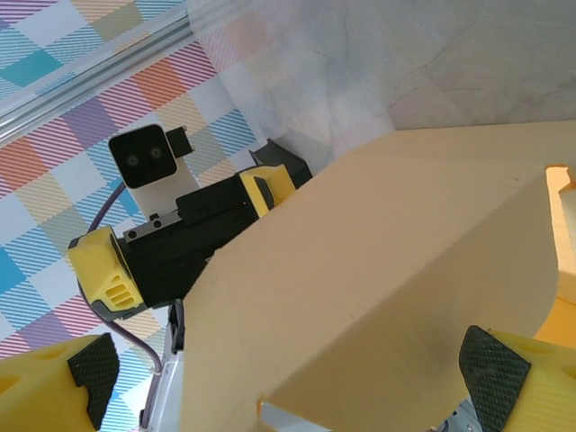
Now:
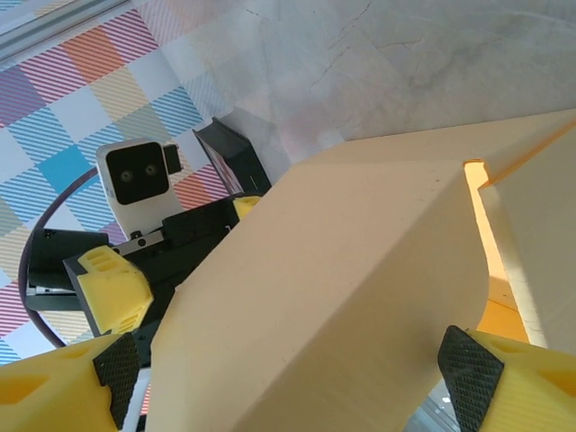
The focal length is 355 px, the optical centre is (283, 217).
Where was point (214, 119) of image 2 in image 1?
[269, 140]
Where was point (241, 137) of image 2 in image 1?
[297, 158]
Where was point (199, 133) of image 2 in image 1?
[255, 153]
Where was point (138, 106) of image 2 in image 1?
[197, 129]
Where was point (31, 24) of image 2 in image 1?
[109, 61]
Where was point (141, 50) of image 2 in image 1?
[201, 78]
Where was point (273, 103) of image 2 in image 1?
[333, 130]
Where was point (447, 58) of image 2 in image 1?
[512, 103]
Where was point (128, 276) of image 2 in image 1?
moved
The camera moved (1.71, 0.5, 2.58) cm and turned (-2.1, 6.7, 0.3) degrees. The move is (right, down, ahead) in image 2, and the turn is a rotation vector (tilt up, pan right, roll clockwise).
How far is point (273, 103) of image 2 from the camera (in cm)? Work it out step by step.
In image 1: (333, 130)
Lens distortion: small
With the camera's turn undone = (333, 130) rotated by (2.1, -6.7, -0.3) degrees = (291, 117)
Disparity in x = 291 − 273 = 18 px
Pixels from centre = 291 − 283 = 8 px
Depth = (focal length × move right − pixels from centre × move ahead) ÷ disparity = (355 × 1.71 − 8 × 2.58) ÷ 18 = (607.05 − 20.64) ÷ 18 = 586.41 ÷ 18 = 32.6 cm
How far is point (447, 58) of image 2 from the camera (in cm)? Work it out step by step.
In image 1: (512, 103)
Lens distortion: small
With the camera's turn undone = (512, 103) rotated by (2.1, -6.7, -0.3) degrees = (459, 95)
Disparity in y = 95 − 58 = 37 px
Pixels from centre = 95 − 217 = -122 px
Depth = (focal length × move down − pixels from centre × move ahead) ÷ disparity = (355 × 0.5 − (-122) × 2.58) ÷ 37 = (177.5 − (-314.76)) ÷ 37 = 492.26 ÷ 37 = 13.3 cm
